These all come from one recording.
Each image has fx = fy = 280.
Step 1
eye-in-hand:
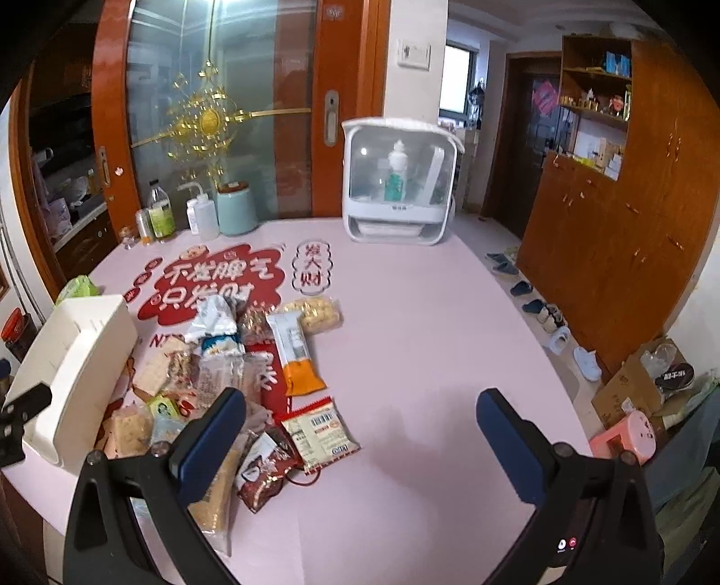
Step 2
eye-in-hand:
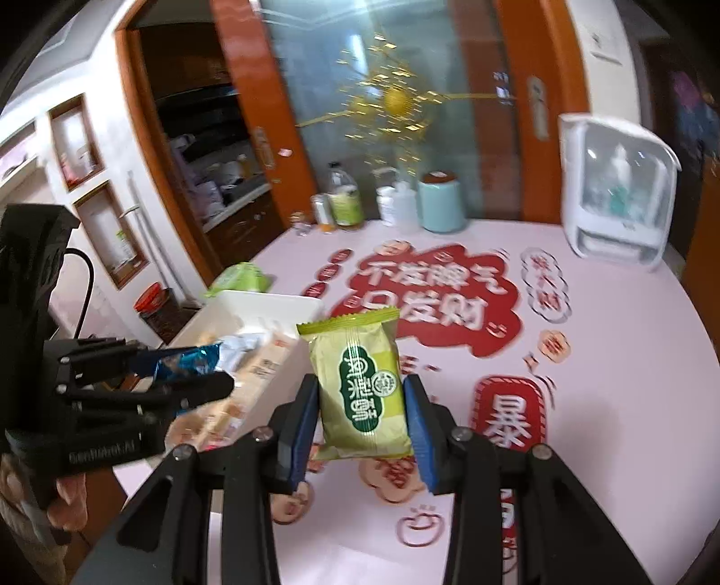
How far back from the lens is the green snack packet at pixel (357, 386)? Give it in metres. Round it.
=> About 0.11 meters
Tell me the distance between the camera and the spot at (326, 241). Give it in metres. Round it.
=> About 0.72 meters
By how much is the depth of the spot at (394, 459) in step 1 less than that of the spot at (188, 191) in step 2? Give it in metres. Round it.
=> 0.83 meters
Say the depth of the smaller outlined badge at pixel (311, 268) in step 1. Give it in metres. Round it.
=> About 0.57 meters
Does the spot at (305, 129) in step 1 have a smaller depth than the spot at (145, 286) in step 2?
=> Yep
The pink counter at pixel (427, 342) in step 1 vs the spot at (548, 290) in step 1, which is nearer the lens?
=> The pink counter at pixel (427, 342) in step 1
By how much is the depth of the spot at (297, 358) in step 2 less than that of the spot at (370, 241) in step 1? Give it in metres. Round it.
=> 0.34 meters
